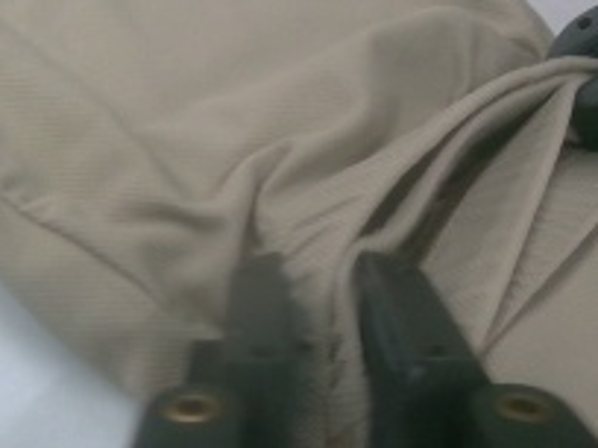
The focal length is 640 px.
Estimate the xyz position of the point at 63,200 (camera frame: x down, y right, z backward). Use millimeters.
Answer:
(-4, -43, -113)

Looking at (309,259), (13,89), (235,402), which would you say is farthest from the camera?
(13,89)

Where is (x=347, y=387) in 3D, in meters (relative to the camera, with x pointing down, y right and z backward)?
(0.025, 0.007, -0.094)

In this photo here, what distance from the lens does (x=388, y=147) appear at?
0.428ft

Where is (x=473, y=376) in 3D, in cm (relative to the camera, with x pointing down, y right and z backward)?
(1.8, 2.0, -7.4)

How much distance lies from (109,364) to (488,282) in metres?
0.066

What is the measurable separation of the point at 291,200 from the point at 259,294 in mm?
33

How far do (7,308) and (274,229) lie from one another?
5.6 cm

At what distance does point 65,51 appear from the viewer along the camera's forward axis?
6.15 inches

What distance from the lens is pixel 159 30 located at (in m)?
0.166

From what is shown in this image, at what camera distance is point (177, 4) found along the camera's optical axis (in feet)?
0.568

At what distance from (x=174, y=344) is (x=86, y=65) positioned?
3.43 inches

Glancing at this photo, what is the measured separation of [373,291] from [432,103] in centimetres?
7.3

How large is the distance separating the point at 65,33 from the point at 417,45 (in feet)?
0.287

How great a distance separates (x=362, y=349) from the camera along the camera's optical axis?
0.304ft

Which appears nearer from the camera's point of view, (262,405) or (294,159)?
(262,405)

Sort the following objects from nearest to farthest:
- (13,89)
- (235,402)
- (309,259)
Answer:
1. (235,402)
2. (309,259)
3. (13,89)

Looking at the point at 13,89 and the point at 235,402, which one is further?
the point at 13,89

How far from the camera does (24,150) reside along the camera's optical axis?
0.124 meters

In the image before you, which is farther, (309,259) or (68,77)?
(68,77)

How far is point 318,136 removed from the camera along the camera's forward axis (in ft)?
0.442

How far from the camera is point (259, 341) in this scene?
80 millimetres

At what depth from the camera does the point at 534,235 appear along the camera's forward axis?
0.409ft
